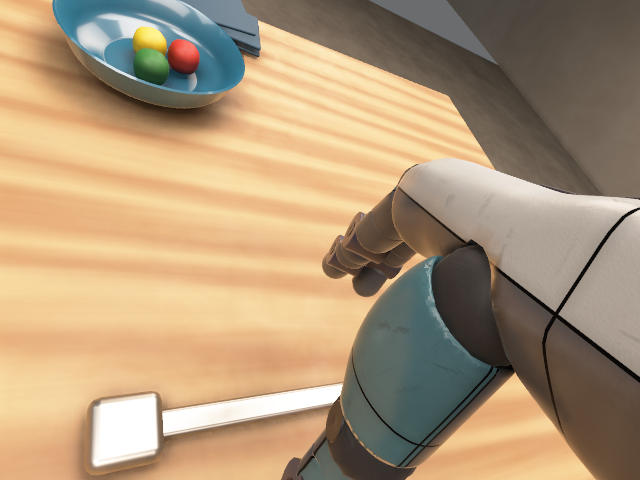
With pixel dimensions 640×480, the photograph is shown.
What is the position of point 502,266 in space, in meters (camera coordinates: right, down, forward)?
(0.040, 0.006, 0.085)

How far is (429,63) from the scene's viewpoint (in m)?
3.438

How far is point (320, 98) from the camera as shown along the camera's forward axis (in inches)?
22.58

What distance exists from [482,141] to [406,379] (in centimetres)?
317.3

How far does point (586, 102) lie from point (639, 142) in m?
0.653

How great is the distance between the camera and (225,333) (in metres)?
0.294

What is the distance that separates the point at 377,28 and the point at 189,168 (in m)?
3.467

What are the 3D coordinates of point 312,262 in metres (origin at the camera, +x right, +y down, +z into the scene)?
(-0.007, 0.022, 0.378)

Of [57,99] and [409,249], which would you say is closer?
[409,249]

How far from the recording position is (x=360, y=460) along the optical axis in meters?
0.112

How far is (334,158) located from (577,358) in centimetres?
45.2

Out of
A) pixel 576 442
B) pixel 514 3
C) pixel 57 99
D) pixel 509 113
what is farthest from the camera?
pixel 514 3

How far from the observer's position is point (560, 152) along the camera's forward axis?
3746mm

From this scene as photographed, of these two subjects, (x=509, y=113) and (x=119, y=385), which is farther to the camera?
(x=509, y=113)

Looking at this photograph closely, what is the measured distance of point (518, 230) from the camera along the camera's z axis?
0.284 feet

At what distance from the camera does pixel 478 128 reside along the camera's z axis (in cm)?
306.0

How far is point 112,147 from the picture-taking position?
0.345 meters

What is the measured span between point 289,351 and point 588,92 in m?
4.573

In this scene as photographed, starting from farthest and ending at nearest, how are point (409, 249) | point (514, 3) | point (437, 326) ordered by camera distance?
point (514, 3) → point (409, 249) → point (437, 326)

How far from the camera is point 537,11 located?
4.298 m

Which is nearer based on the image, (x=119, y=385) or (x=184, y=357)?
(x=119, y=385)

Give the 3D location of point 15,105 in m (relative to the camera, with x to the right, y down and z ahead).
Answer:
(-0.250, -0.111, 0.324)

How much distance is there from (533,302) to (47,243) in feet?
0.989
